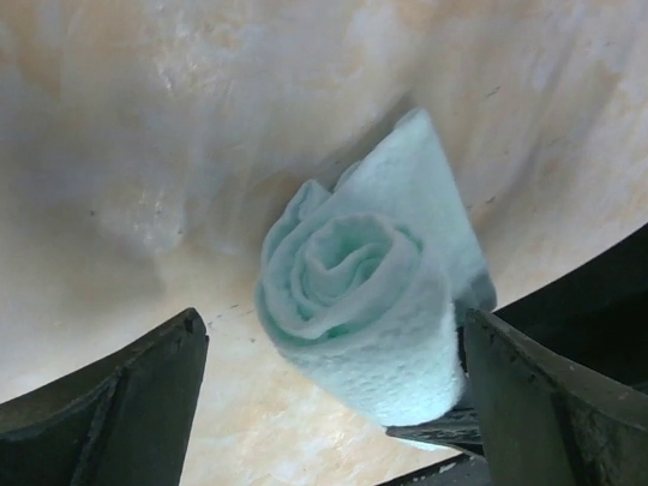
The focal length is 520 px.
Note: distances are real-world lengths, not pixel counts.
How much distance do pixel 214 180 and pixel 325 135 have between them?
0.039 m

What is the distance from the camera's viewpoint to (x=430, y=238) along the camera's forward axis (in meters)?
0.191

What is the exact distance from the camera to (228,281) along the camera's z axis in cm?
16.9

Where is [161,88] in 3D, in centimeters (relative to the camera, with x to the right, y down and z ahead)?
(-4.0, -3.8, 12.9)

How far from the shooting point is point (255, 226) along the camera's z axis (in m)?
0.165

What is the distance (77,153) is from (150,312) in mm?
54

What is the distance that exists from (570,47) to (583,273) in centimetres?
10.1

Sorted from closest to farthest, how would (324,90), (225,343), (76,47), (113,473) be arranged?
(113,473) < (76,47) < (324,90) < (225,343)

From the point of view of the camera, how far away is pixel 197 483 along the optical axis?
20.9cm

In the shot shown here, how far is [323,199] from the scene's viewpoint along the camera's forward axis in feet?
0.547

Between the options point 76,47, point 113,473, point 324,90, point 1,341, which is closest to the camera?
point 113,473

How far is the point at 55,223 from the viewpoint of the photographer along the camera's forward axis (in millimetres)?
129

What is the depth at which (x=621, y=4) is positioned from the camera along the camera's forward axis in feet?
0.739

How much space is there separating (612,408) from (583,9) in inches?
7.55

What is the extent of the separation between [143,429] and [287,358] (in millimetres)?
58

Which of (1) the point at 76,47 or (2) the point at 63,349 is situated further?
(2) the point at 63,349

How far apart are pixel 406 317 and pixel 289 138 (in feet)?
0.208

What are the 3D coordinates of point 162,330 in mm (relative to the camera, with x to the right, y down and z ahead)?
(-38, 21, 124)

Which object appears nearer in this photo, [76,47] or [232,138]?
[76,47]

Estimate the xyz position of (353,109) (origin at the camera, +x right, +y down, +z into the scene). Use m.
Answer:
(0.009, -0.042, 0.166)

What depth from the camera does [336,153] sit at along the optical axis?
17.1 centimetres

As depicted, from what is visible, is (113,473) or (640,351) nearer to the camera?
(113,473)

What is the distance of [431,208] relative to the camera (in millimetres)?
190
